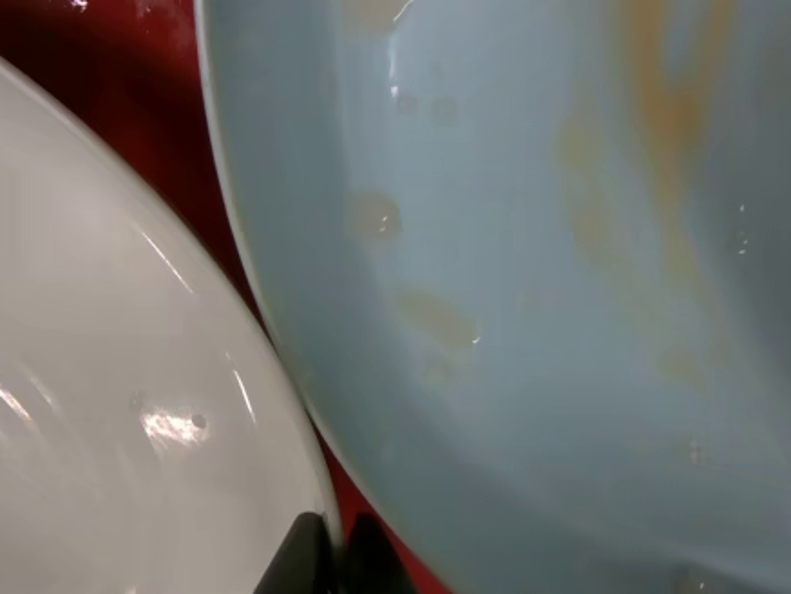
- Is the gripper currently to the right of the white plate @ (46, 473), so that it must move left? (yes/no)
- yes
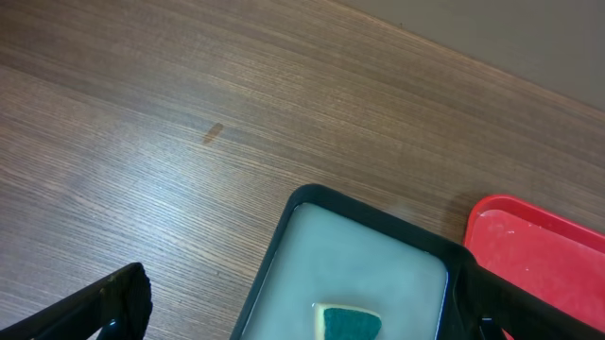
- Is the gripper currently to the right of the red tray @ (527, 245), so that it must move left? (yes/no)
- no
